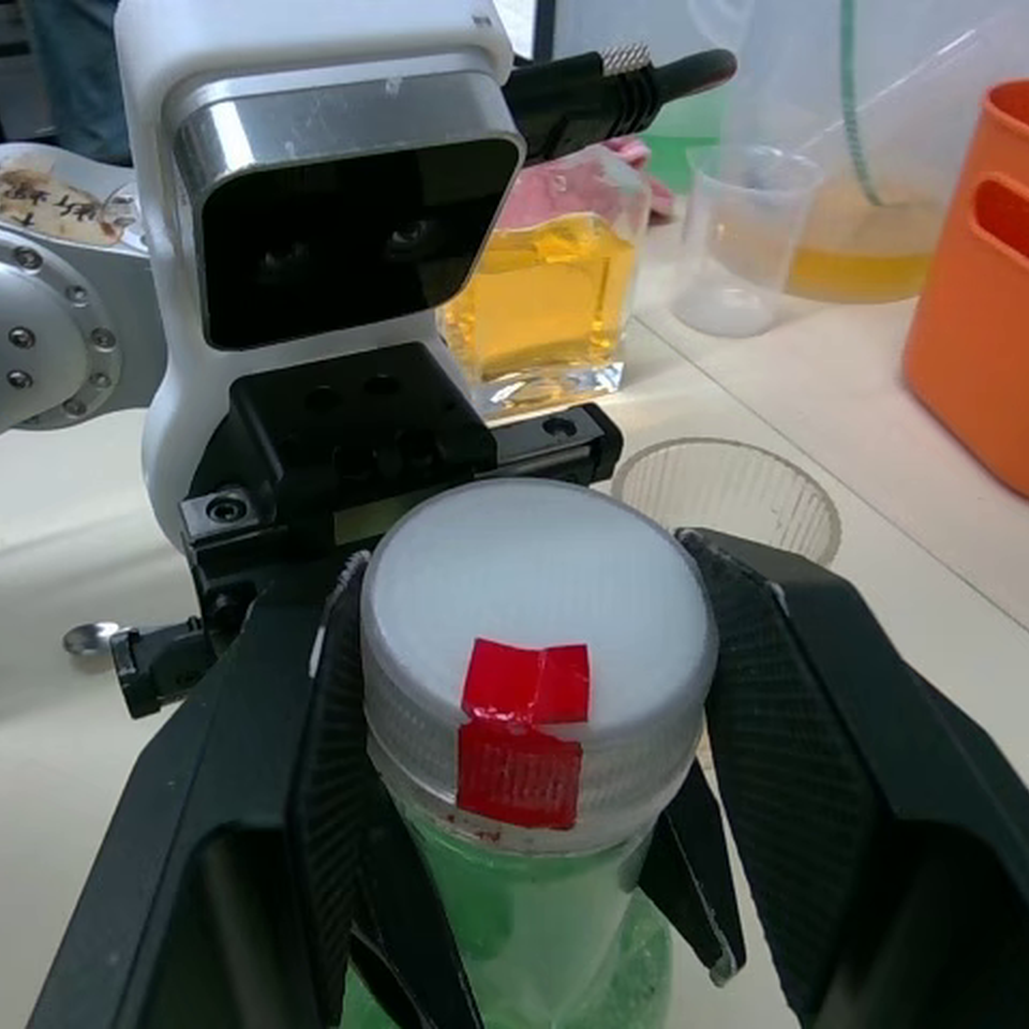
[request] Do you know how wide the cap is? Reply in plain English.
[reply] Best guess: 3.3 cm.
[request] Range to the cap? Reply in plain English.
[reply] It's about 8.1 cm away.
